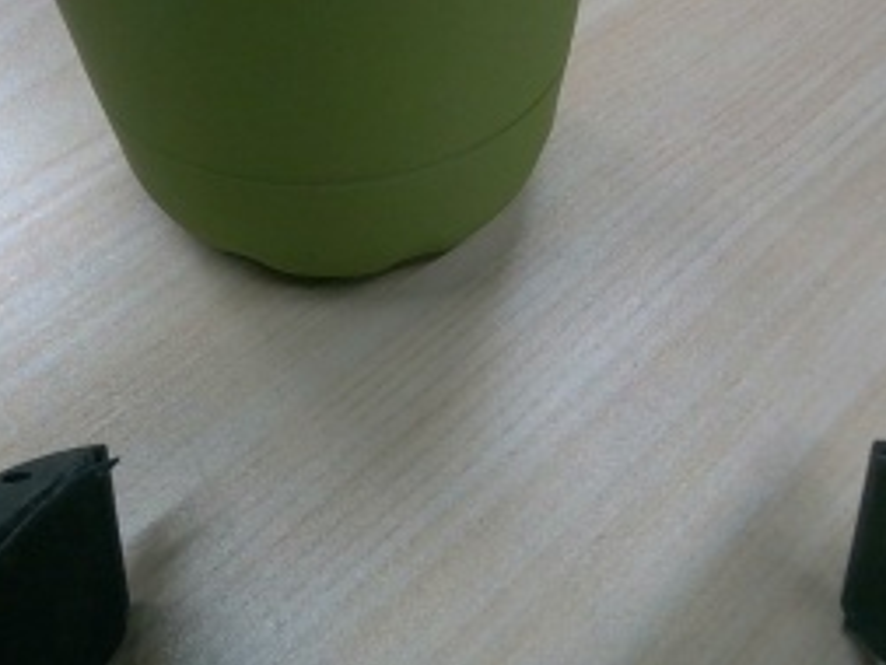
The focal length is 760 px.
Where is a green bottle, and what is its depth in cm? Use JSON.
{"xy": [334, 120], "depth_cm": 8.9}
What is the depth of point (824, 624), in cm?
9.7
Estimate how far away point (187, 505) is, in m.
0.10
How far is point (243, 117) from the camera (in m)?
0.09
